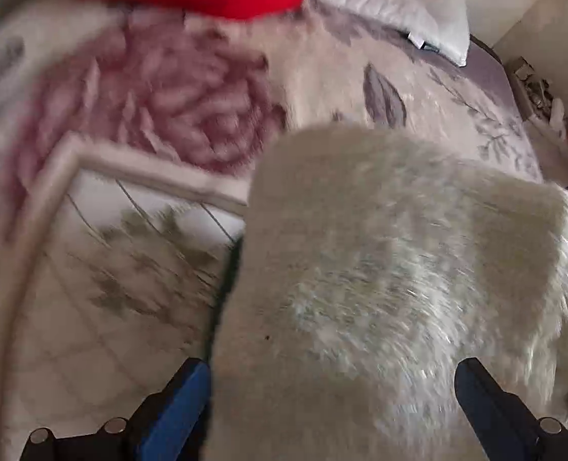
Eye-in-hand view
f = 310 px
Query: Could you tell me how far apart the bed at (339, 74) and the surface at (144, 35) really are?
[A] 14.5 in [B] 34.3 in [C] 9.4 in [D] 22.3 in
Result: A
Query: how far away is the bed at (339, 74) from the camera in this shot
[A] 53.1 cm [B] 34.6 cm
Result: A
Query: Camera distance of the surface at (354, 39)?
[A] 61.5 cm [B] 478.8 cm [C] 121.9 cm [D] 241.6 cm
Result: A
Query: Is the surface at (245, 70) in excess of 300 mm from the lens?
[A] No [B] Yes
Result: B
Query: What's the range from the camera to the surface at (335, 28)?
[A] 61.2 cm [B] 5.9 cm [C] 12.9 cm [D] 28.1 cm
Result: A
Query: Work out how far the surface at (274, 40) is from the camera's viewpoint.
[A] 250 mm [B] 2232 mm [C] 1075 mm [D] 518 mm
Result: D
